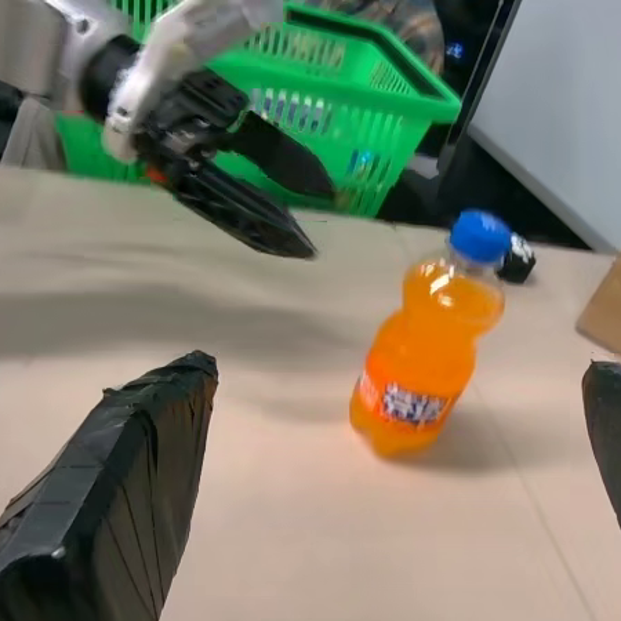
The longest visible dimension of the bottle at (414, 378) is 15 centimeters.
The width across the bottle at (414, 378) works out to 5 centimeters.
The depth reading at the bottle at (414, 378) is 30 centimeters.
